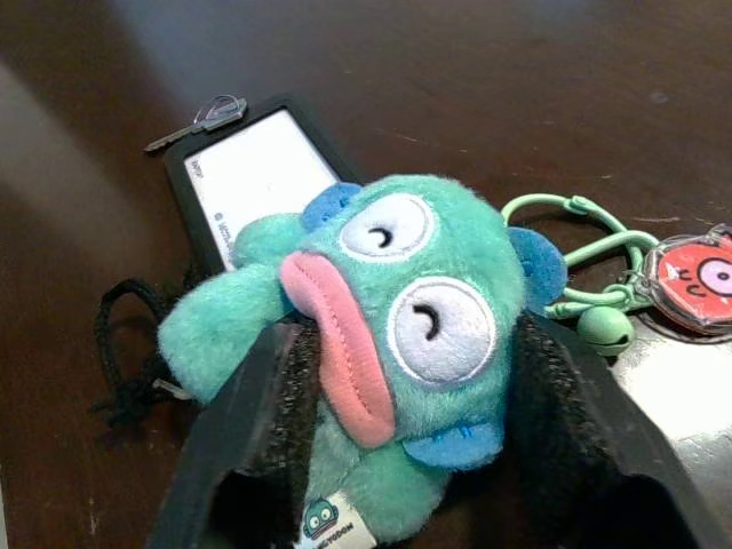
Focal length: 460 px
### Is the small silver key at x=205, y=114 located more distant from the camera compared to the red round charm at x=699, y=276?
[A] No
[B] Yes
B

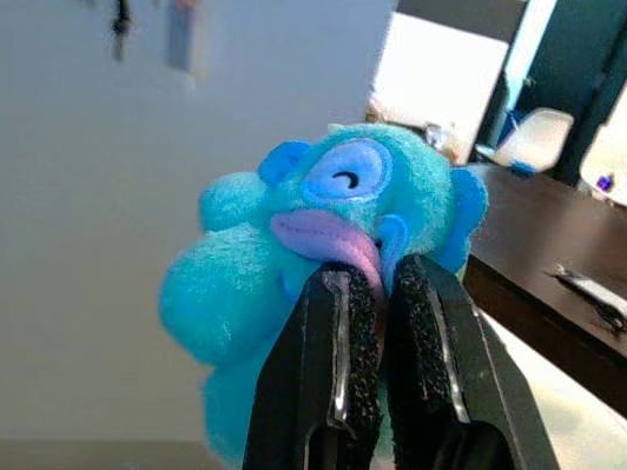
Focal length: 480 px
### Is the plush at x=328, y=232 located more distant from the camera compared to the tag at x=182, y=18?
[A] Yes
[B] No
B

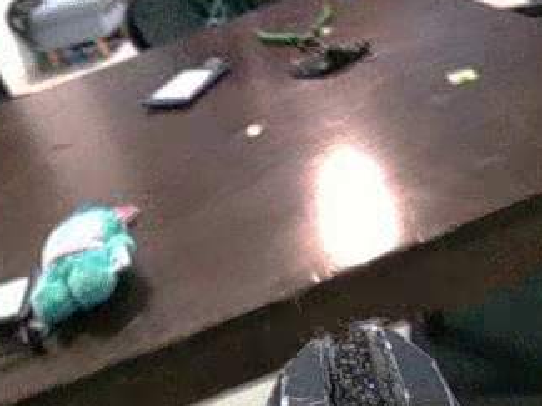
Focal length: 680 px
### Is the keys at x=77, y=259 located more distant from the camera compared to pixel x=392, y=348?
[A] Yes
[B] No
A

